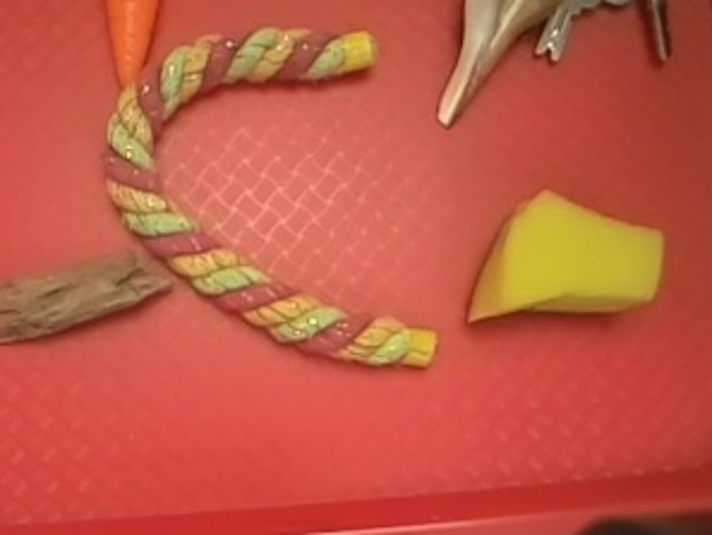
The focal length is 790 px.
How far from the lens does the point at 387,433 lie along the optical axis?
275mm

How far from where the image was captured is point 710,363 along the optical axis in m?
0.30

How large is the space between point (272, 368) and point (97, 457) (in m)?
0.07

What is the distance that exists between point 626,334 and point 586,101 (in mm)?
87

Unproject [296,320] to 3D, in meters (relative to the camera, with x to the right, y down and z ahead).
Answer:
(-0.020, 0.017, 0.266)

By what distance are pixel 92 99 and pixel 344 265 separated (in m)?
0.11

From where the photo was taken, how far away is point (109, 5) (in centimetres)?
28.5

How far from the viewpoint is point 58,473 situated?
0.26 m

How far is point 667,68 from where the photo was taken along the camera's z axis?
0.32m

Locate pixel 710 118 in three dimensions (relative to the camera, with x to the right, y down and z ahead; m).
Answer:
(0.134, -0.056, 0.315)

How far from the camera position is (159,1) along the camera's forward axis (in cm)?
29.3

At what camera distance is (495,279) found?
27.5cm

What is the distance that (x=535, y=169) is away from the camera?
300 mm

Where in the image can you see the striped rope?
(149,214)

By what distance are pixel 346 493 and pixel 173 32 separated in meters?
0.18
